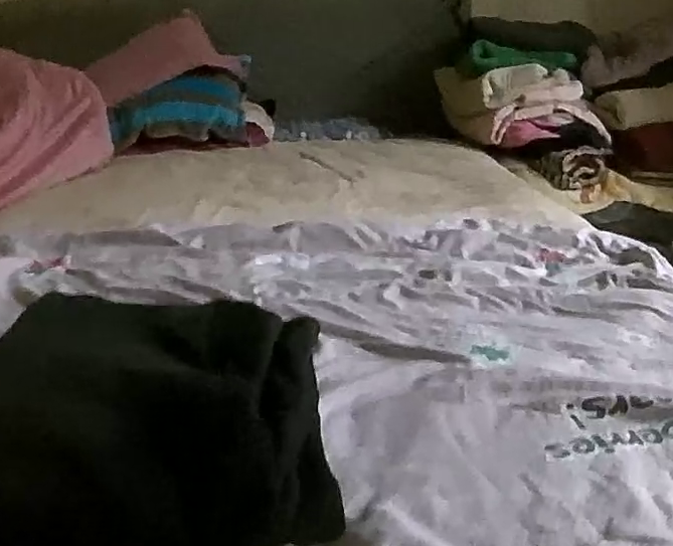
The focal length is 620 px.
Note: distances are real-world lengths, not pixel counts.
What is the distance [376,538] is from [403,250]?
1.568 feet

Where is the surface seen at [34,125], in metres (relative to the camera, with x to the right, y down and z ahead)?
(-0.675, -0.366, 1.276)

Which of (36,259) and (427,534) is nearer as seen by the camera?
(427,534)

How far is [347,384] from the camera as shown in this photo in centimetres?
41.0

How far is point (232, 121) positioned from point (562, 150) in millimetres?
932

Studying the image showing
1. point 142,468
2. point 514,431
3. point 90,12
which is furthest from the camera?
point 90,12

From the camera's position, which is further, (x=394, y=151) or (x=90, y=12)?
(x=90, y=12)

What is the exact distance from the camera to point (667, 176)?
1.628 m

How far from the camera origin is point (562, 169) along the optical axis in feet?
5.168

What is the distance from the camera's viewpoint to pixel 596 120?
1.625 m

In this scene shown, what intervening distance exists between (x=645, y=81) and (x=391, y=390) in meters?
1.709

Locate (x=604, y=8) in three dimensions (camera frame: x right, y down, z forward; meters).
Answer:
(1.137, -1.157, 2.277)

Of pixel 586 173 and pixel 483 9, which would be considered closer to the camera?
pixel 586 173

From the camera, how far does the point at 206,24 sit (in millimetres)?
1994

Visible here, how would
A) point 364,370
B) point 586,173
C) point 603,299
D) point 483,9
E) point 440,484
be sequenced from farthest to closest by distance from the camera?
point 483,9 > point 586,173 > point 603,299 > point 364,370 > point 440,484

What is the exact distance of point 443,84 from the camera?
203.7cm

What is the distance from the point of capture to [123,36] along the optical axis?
1.987 m

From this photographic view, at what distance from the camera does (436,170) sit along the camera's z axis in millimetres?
1374

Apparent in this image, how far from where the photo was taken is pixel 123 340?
365mm

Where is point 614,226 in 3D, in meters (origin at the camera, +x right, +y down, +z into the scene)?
(0.775, -0.154, 1.606)

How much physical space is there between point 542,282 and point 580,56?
1382mm

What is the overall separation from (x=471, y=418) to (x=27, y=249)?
616 mm

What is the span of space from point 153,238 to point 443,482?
53.6cm
